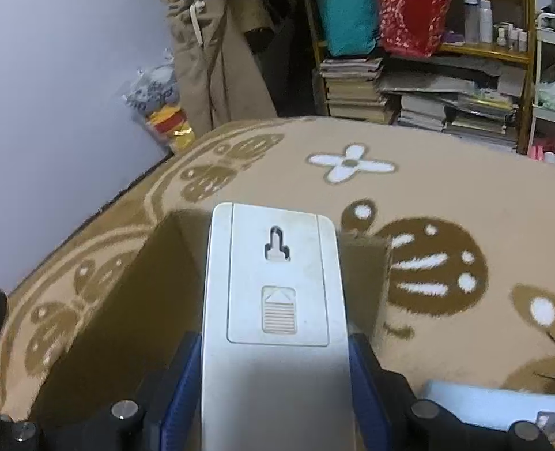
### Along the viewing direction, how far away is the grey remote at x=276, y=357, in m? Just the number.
0.106

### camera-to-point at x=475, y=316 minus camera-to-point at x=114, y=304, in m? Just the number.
0.061

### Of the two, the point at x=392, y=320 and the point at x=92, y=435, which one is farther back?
point at x=392, y=320

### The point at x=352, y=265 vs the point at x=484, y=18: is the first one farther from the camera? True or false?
False.

